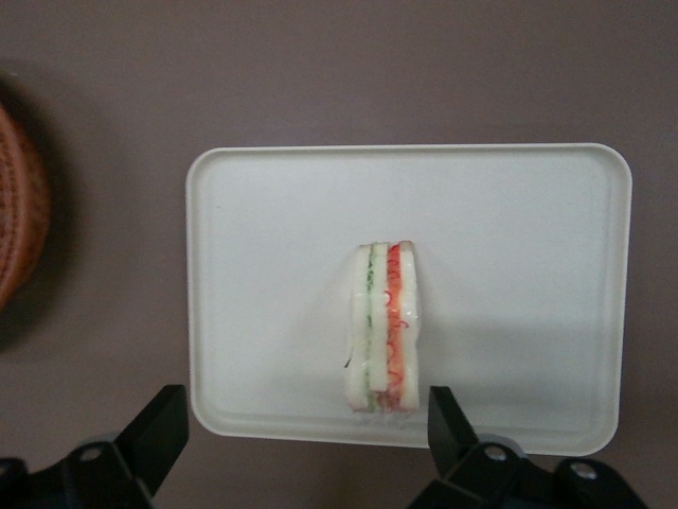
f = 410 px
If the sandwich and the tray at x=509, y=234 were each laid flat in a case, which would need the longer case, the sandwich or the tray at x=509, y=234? The tray
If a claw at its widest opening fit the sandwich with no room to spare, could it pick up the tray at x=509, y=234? No
